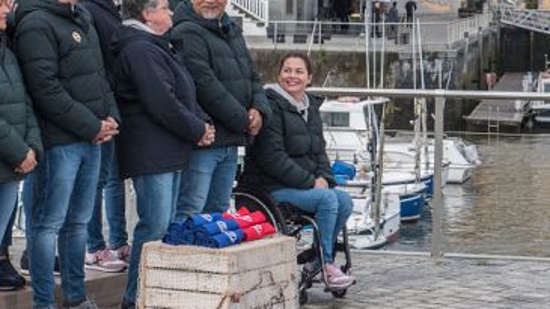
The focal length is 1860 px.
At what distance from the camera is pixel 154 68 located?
9.11m

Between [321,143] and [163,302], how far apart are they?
205 centimetres

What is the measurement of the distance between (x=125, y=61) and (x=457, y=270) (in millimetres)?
3201

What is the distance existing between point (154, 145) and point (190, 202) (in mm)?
660

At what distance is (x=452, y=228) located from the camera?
2692cm

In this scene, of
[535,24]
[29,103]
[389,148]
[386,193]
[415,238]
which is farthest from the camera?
[535,24]

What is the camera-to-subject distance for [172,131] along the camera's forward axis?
30.3ft

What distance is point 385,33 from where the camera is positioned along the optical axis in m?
54.0

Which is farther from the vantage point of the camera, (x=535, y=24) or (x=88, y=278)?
(x=535, y=24)

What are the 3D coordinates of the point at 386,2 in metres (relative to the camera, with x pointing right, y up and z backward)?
(4.04, 5.52, -67.45)

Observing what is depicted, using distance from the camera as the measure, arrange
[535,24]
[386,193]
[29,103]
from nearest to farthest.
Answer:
[29,103]
[386,193]
[535,24]

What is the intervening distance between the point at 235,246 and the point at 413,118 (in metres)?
5.11

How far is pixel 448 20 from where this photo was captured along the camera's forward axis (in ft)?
246

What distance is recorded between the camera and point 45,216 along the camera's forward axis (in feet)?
29.1

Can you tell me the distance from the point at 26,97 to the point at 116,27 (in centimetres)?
100

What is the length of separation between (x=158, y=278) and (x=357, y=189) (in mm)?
9195

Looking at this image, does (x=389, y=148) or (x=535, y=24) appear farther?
(x=535, y=24)

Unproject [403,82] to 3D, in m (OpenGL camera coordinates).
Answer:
(3.66, 2.07, -53.28)

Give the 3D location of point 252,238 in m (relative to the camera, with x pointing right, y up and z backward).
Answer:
(-0.11, -0.41, -9.04)

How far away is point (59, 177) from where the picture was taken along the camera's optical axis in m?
8.83

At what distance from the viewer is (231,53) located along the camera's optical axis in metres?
9.80

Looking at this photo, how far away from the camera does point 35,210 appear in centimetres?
896

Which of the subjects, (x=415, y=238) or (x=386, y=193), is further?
(x=415, y=238)
